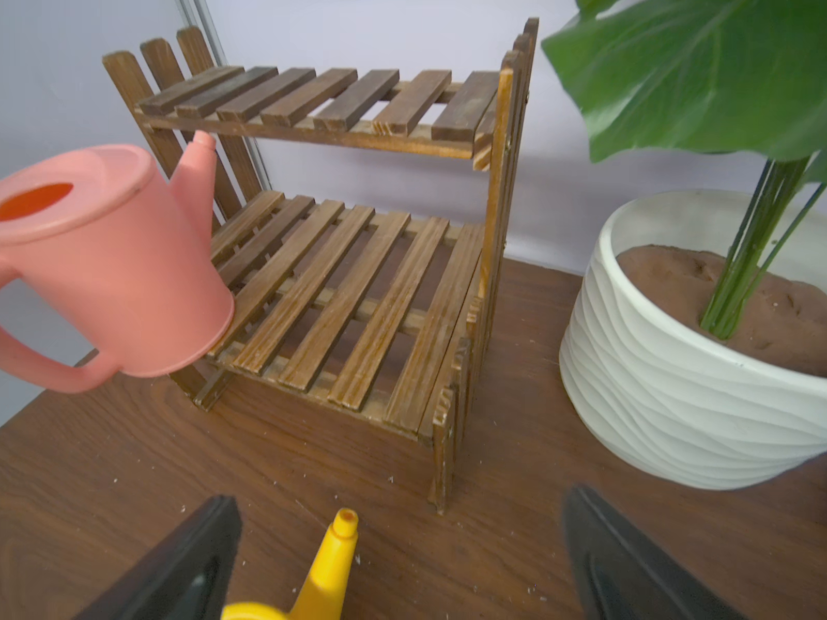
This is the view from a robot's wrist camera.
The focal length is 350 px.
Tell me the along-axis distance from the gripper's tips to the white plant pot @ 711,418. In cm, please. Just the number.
12

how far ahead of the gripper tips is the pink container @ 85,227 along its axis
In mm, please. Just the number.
123

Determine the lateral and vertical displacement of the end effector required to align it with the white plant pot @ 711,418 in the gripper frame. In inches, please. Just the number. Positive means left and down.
[-9, 3]

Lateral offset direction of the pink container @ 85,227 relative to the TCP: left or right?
left

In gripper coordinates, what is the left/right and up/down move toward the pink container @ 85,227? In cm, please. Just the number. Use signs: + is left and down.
[16, -4]

